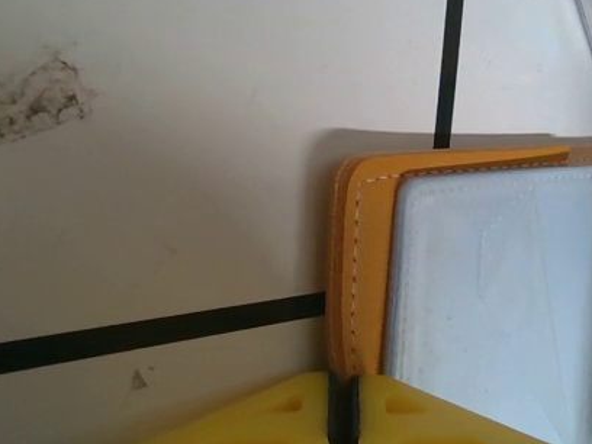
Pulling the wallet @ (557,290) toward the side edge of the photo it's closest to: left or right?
right
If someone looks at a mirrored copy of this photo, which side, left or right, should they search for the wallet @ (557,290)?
left
